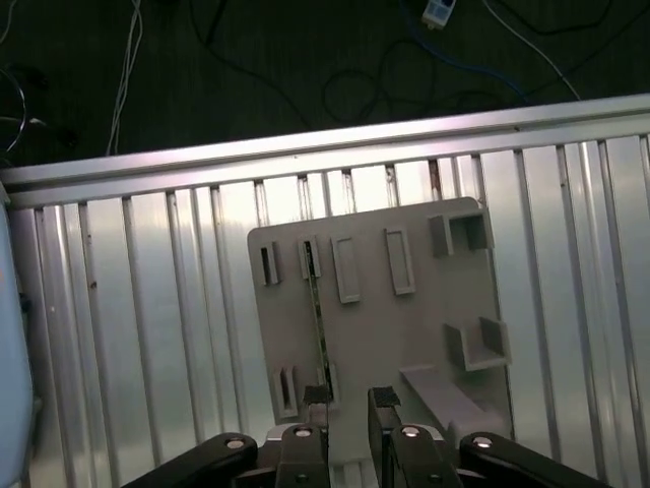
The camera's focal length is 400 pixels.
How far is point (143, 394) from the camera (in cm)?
35.5
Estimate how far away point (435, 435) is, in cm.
11.3
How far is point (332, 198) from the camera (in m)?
0.361
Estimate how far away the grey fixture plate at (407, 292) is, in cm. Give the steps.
Real size ≈ 20.8 cm
Edges: (264, 350), (497, 315)
Apparent size = √((497 - 264)² + (350 - 315)²) = 236 px
Distance from the camera = focal length × real size / apparent size = 400 × 20.8 / 236 = 35.3 cm
